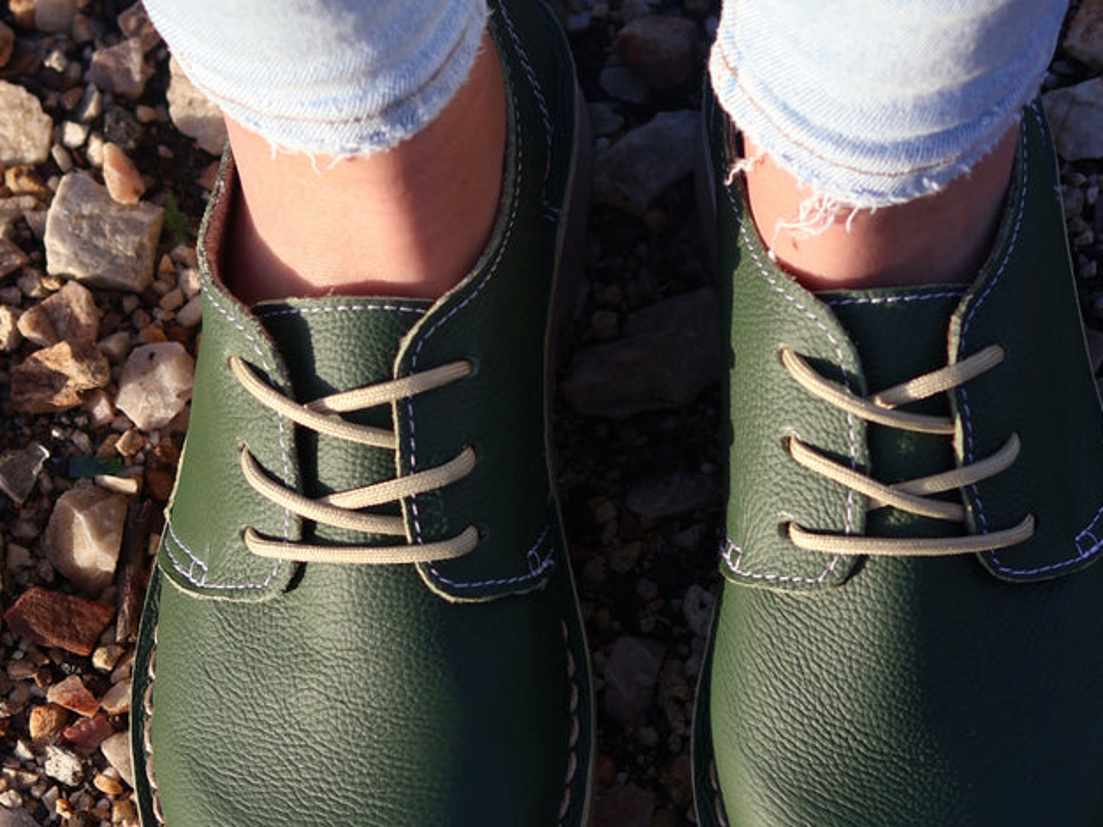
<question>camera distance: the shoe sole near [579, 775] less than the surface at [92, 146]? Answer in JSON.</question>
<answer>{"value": true}</answer>
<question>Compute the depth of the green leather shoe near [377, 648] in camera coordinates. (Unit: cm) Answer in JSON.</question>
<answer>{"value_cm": 59.5}</answer>
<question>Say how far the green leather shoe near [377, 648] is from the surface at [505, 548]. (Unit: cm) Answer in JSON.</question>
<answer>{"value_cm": 3.9}</answer>
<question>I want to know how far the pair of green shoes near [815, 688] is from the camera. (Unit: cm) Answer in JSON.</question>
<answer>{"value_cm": 60.2}</answer>
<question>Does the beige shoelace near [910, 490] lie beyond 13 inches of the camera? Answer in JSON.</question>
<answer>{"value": true}</answer>
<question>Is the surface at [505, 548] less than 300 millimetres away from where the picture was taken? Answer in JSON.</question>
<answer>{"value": false}</answer>
